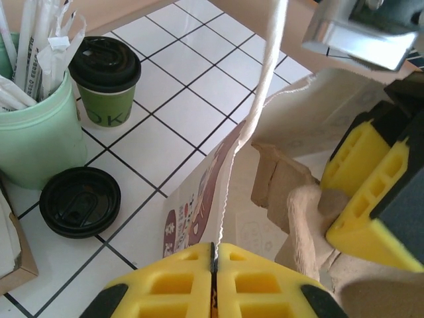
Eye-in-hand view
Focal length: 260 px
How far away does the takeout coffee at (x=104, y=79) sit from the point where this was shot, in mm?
It's roughly 313 millimetres from the lens.
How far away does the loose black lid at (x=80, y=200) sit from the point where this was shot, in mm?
It's roughly 329 millimetres from the lens.
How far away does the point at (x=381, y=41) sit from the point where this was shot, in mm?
It's roughly 106 millimetres from the lens.
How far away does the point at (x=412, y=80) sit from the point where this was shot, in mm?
It's roughly 135 millimetres from the lens.
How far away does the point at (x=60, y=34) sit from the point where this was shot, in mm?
It's roughly 237 millimetres from the lens.
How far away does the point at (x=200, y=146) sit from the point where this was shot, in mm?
It's roughly 445 millimetres from the lens.
